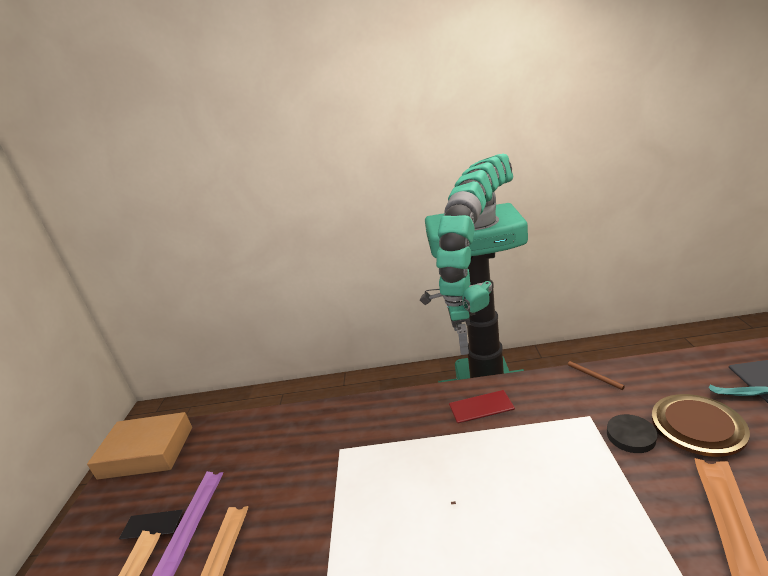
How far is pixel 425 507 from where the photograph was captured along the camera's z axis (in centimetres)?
113.1

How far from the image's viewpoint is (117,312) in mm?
2737

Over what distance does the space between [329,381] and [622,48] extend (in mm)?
2341

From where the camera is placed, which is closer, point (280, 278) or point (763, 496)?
point (763, 496)

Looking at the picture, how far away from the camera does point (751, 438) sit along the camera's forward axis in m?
1.152

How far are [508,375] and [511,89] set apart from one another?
4.670 ft

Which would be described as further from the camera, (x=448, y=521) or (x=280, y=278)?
(x=280, y=278)

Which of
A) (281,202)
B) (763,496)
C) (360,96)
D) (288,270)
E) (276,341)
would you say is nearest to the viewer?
(763,496)

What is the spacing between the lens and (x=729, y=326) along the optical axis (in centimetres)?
270.4

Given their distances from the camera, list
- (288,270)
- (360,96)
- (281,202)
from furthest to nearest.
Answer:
(288,270) → (281,202) → (360,96)

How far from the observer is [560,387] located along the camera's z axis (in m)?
1.424

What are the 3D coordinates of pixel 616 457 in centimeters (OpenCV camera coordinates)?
(58.8, 42.9, 116.9)

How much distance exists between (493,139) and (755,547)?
188.0cm

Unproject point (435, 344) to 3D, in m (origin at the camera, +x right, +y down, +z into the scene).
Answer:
(0.319, 0.349, 2.857)

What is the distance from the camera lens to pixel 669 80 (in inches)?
86.07

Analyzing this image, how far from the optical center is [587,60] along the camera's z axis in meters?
2.145

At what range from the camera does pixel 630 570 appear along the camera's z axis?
0.927 meters

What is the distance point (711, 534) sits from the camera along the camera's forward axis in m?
0.965

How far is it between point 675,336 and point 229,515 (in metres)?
2.609

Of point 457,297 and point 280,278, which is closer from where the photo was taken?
point 457,297

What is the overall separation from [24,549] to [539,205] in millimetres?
2967

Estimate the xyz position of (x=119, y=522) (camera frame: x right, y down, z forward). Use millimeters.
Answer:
(-717, 635, 1252)

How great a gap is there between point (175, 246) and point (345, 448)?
5.686 feet
